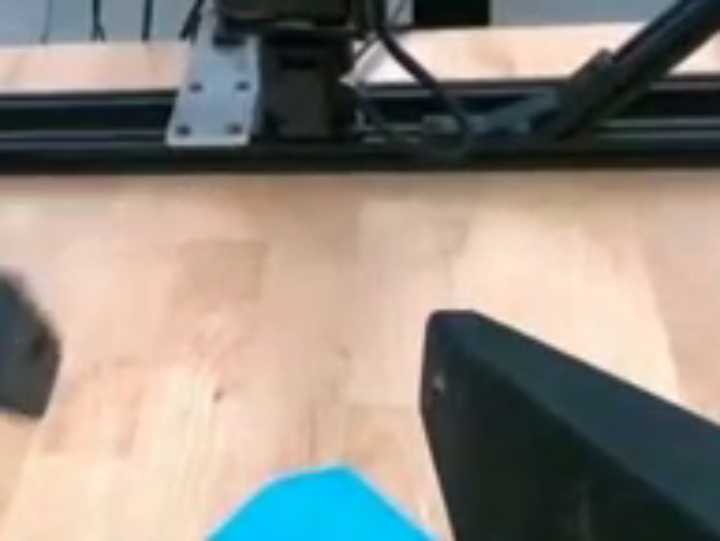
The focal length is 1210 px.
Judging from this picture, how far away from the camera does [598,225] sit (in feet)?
2.245

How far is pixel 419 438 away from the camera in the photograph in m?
0.560

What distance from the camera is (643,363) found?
1.962ft

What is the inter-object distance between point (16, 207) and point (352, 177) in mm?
202

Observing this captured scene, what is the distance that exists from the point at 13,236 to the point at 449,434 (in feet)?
2.029

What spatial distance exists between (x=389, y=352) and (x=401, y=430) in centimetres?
5.2

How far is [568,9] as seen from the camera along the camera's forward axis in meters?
2.735

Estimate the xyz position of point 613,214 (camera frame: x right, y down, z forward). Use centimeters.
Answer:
(12.9, -3.2, 69.4)

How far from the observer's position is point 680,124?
73.6 cm

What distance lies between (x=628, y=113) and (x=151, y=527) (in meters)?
0.384

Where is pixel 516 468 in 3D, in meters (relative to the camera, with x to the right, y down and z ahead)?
(0.011, 0.014, 0.095)

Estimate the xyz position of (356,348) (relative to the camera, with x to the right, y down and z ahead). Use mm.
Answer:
(-5, 37, 608)

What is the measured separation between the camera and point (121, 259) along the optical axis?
67.0 centimetres

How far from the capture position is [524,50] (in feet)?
2.775

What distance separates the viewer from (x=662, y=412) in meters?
0.091

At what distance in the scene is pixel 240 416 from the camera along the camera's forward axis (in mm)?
569
